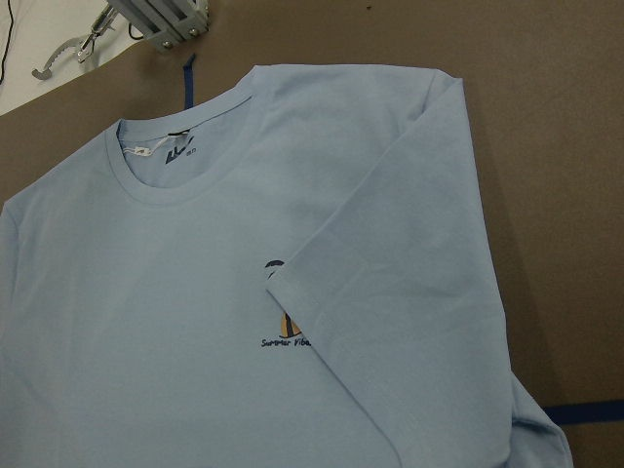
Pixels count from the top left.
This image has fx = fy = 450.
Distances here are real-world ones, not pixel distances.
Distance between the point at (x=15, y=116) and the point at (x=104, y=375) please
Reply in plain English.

Looks like 378 millimetres.

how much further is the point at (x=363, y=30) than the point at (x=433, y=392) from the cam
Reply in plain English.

The gap is 108 millimetres.

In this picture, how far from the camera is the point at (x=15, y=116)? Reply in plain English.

560 millimetres.

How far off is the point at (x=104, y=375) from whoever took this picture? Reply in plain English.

376 millimetres.

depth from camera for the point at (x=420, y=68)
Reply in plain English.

Around 340 millimetres.

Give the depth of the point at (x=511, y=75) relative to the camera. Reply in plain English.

The point at (x=511, y=75) sits about 310 millimetres away.

